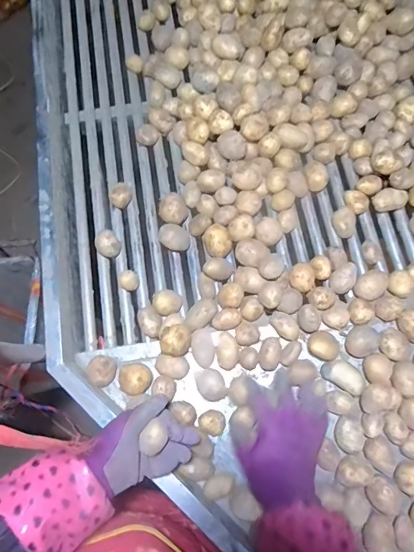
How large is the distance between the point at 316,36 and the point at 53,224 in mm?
624

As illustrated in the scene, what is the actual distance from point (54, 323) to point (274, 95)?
22.66 inches

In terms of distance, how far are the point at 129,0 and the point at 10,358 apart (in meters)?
0.809

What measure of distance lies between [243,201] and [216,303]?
183 mm

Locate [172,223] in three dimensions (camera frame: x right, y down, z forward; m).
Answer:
(-0.059, -0.090, 0.630)

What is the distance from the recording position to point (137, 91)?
757 mm

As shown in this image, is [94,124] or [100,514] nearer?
[100,514]

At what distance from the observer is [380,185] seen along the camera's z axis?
0.650m

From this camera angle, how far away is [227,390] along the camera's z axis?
547 millimetres

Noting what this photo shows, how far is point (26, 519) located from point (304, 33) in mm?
847

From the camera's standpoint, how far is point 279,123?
65.6cm

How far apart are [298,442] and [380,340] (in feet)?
0.709

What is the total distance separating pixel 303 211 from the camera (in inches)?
26.26

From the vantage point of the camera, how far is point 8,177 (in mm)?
1768

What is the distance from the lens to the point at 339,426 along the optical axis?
0.548 meters

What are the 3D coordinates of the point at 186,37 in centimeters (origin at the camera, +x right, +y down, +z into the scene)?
(-4.1, -48.1, 74.6)

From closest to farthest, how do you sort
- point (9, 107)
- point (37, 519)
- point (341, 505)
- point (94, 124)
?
point (37, 519) → point (341, 505) → point (94, 124) → point (9, 107)

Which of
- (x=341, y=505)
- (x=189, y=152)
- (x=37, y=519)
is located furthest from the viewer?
(x=189, y=152)

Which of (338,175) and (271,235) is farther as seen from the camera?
(338,175)

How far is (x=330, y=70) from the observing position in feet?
2.312

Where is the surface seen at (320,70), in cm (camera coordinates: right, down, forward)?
(21.8, -39.5, 71.1)

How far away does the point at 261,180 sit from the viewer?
635 mm

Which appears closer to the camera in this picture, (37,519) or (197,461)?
(37,519)
